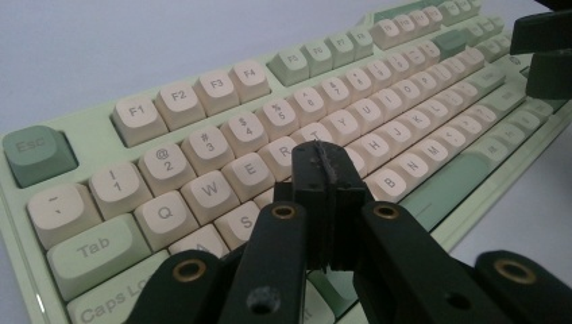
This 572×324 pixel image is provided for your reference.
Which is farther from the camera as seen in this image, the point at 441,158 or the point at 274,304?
the point at 441,158

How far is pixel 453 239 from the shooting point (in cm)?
13.6

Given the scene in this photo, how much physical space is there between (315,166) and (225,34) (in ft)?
0.590

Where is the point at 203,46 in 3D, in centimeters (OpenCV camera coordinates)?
(-6.1, -8.5, 21.4)

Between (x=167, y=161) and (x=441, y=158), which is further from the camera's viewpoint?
(x=441, y=158)

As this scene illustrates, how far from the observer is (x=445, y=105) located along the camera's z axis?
0.178 meters

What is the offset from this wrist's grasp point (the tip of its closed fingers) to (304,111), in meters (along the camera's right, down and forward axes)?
(-0.001, -0.027, 0.034)

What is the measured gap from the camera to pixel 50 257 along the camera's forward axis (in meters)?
0.092

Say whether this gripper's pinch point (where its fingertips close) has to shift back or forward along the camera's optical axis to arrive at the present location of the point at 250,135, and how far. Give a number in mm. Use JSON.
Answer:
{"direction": "forward", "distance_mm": 20}

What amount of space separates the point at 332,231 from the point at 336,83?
10.5cm

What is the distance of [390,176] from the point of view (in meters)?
0.138

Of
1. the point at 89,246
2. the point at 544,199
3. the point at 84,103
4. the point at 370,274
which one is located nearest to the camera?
the point at 370,274

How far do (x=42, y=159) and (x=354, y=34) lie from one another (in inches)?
6.84

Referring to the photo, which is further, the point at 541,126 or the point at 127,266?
the point at 541,126

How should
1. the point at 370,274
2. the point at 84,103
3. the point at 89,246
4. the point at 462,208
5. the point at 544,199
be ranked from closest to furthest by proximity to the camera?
the point at 370,274 → the point at 89,246 → the point at 462,208 → the point at 84,103 → the point at 544,199

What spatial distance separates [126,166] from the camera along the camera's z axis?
0.110 m

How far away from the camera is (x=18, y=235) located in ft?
0.321

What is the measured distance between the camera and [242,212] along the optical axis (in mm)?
113

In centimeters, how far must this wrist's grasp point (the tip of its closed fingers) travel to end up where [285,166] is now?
2.0

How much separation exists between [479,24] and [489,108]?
97mm

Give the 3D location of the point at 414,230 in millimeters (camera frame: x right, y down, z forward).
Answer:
(29, 15, 66)

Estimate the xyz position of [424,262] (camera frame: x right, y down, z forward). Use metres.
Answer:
(0.027, 0.019, 0.056)

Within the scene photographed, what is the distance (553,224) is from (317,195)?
0.186 meters

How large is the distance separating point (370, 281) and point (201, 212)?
0.067 metres

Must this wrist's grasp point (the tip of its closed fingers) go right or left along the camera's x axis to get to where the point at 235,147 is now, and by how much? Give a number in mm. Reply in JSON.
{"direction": "left", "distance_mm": 32}

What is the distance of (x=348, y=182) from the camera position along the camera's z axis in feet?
0.261

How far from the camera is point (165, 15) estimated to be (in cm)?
22.7
